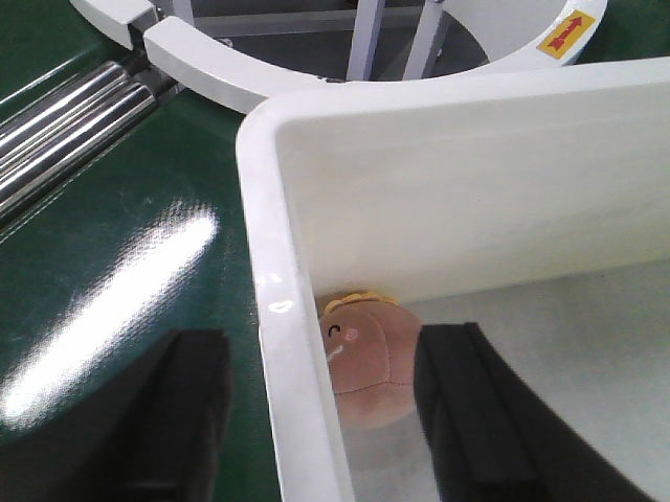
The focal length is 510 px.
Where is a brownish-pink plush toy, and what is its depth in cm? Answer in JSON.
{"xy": [371, 334], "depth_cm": 30.8}
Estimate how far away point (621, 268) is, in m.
0.425
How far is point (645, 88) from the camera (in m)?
0.223
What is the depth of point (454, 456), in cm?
7.9
